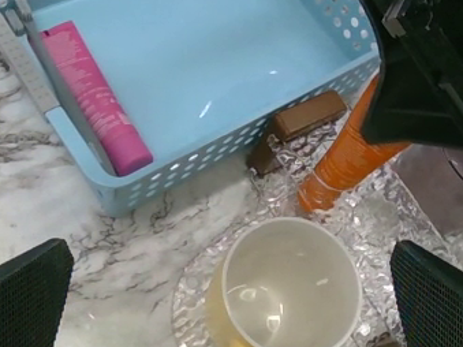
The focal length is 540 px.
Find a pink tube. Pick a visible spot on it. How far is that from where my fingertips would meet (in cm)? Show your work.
Where the fingertips would meet: pixel (230, 253), depth ≈ 14.9 cm
Pink tube: pixel (123, 145), depth ≈ 38.2 cm
Ahead = object depth − fingertip depth = 38.2 − 14.9 = 23.3 cm
Right of the fingertips ≈ -8.7 cm
Down from the fingertips ≈ -4.8 cm
Total distance = √(ahead² + right² + down²) = √(23.3² + (-8.7)² + (-4.8)²) = 25.3 cm
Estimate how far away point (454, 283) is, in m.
0.108
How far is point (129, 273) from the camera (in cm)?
37.7
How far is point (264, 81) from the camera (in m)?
0.473
